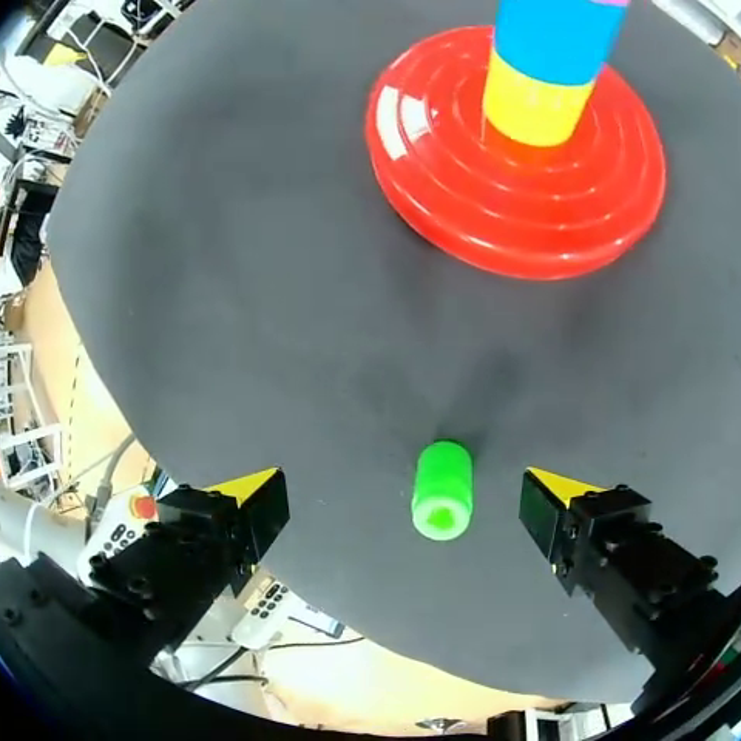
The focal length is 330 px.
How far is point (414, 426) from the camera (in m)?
0.167
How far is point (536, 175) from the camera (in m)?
0.125
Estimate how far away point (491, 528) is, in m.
0.166
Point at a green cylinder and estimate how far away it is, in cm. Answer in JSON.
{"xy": [442, 491], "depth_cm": 11.8}
